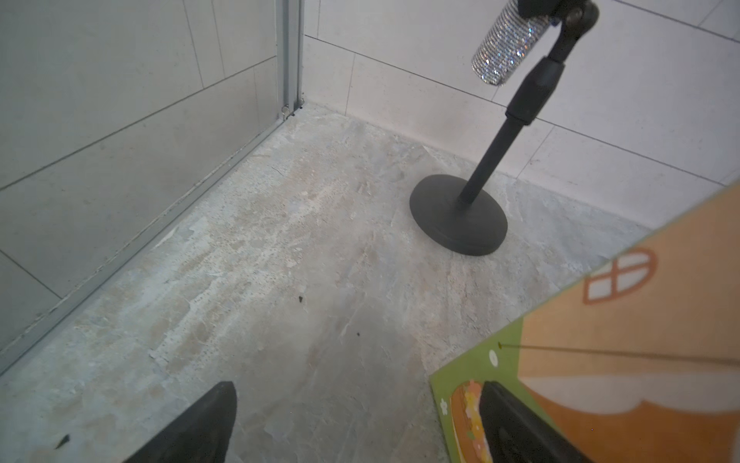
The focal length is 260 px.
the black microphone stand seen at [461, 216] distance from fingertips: 23cm
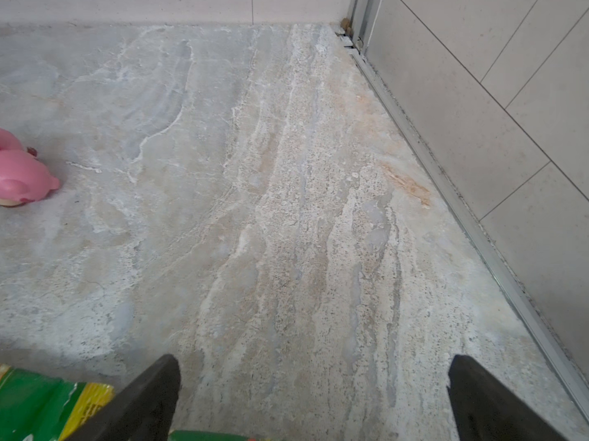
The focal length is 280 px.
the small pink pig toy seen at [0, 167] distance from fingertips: 22cm
